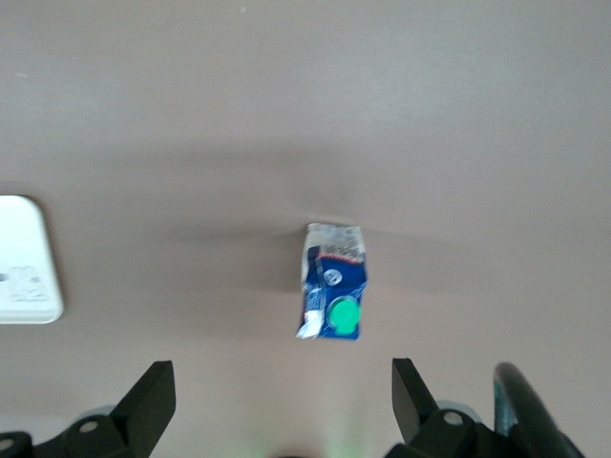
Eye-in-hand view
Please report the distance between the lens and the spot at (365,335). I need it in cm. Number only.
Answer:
61
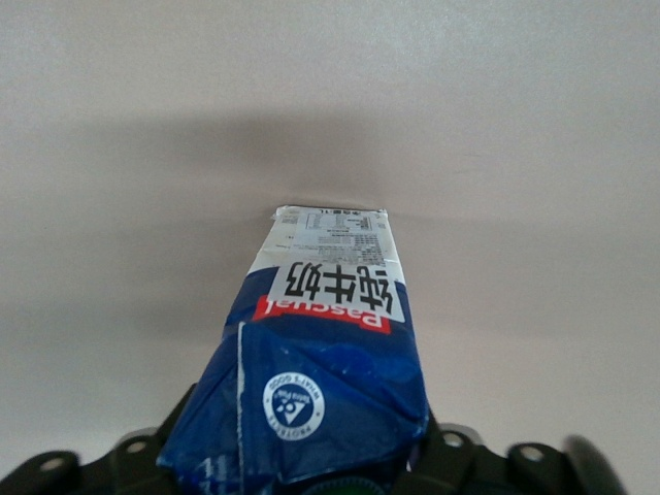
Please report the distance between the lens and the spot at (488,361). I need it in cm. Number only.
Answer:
31
